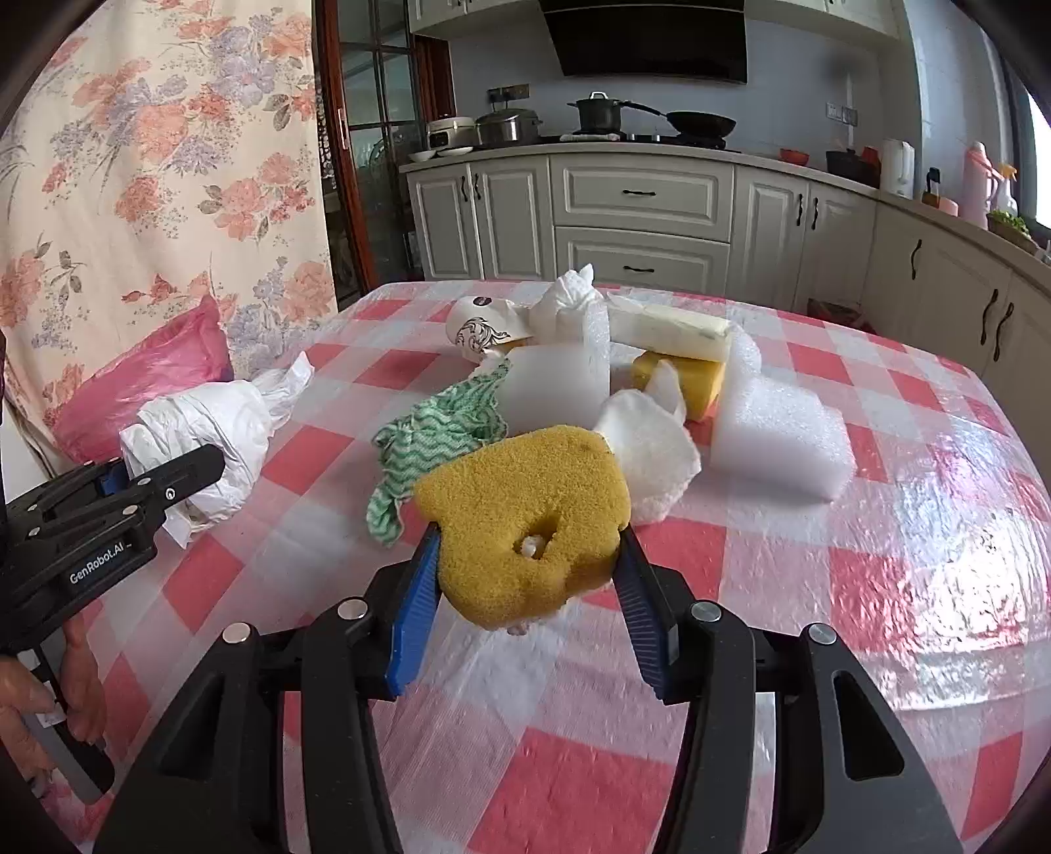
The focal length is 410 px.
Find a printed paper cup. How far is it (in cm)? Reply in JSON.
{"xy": [477, 332], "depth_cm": 26.3}
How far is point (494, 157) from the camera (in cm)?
146.5
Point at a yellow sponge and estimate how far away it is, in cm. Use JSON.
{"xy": [519, 500], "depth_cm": 12.0}
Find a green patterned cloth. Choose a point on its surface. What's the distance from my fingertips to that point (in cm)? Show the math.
Where the fingertips would meet: at (531, 545), depth ≈ 12.9 cm
Green patterned cloth: at (441, 434), depth ≈ 20.1 cm
Forward = object depth − fingertip depth = 20.1 − 12.9 = 7.2 cm
Right of the fingertips ≈ -4.5 cm
Down from the fingertips ≈ -3.6 cm
Total distance = √(forward² + right² + down²) = √(7.2² + (-4.5)² + (-3.6)²) = 9.2 cm
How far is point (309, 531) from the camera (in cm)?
19.6
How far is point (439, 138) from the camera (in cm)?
164.0
